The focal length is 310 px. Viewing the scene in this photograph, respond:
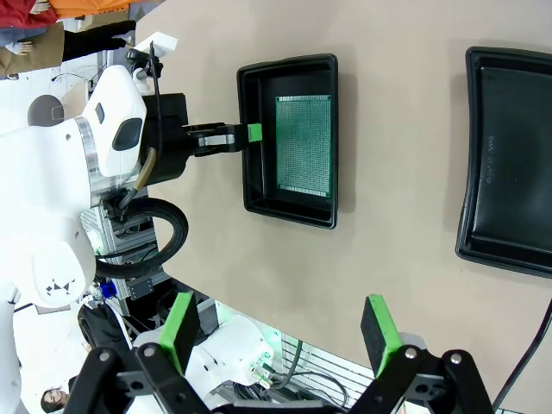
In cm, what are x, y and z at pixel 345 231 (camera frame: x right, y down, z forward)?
(8.4, 1.9, 36.2)

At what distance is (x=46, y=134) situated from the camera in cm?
18.9

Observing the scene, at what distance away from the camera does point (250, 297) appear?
0.516 meters

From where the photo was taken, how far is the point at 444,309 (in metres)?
0.300

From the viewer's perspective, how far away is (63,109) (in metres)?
1.426

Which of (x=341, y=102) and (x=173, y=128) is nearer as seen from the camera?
(x=173, y=128)

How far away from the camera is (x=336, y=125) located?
0.988ft

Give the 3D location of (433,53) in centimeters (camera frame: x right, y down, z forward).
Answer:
(15.1, -15.5, 23.8)

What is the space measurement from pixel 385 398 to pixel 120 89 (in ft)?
0.815

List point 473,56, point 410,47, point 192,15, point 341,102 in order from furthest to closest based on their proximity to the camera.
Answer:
point 192,15
point 341,102
point 410,47
point 473,56

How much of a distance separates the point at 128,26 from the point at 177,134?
247.2 cm

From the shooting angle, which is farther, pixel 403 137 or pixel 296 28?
pixel 296 28

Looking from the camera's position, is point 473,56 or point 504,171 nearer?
point 473,56

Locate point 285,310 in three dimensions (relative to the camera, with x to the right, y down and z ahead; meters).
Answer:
(0.017, 0.149, 0.468)

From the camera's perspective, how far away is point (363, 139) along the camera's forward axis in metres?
0.314

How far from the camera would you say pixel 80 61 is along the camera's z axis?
2357mm

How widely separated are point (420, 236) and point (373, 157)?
98 mm

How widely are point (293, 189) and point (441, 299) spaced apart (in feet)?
0.739

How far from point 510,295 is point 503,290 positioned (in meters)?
0.010

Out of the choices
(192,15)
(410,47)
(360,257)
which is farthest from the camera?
(192,15)

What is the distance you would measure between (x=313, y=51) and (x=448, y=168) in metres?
0.198

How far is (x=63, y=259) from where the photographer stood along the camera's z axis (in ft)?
0.648

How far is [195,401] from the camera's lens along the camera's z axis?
0.070 metres
